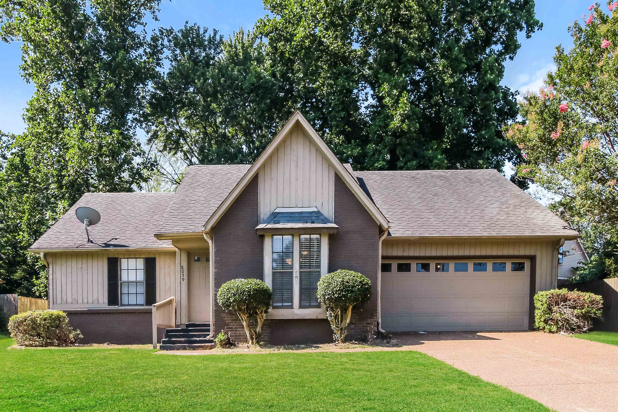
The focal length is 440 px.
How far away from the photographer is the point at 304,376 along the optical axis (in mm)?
7273

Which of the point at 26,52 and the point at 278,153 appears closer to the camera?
the point at 278,153

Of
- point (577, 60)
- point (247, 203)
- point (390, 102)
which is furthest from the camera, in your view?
point (390, 102)

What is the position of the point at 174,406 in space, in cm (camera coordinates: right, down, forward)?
(-181, 270, 587)

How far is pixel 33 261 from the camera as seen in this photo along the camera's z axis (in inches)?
838

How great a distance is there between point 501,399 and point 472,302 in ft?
24.1

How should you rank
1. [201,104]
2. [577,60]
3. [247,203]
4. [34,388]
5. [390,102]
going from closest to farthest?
[34,388] < [247,203] < [577,60] < [390,102] < [201,104]

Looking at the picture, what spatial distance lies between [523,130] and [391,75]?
9.40m

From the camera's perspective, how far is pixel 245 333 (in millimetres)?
10828

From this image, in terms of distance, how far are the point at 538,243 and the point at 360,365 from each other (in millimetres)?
7937

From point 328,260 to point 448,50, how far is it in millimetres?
15767

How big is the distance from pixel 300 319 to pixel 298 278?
1052mm

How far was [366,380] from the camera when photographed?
7023 mm

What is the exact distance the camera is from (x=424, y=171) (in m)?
16.9

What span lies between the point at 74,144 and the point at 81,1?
352 inches

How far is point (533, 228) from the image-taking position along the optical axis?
42.3ft

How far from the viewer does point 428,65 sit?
22812 millimetres

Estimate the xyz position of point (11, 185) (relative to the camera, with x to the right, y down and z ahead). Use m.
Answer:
(-15.51, -1.08, 22.78)

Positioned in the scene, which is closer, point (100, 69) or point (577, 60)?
point (577, 60)

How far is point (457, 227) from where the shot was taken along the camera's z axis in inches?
509

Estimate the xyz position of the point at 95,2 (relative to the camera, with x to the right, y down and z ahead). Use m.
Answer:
(-12.20, -11.62, 24.98)

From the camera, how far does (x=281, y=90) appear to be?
2559 centimetres
